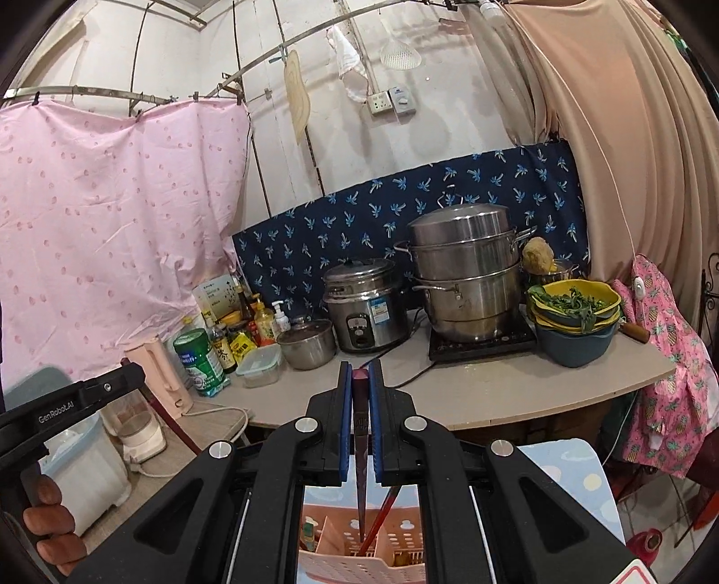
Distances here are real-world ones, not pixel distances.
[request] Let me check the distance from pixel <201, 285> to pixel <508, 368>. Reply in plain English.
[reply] I get 112.1 centimetres.
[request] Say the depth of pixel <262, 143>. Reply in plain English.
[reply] 109.4 centimetres, roughly.
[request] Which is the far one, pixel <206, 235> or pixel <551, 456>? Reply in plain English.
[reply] Pixel <206, 235>, I'd say.
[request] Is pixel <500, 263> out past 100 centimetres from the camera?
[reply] no
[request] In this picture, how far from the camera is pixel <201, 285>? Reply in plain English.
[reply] The depth is 101.9 centimetres.
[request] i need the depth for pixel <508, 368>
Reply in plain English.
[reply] About 57.3 centimetres from the camera.
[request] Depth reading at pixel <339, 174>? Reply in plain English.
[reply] The camera is 106.0 centimetres from pixel <339, 174>.
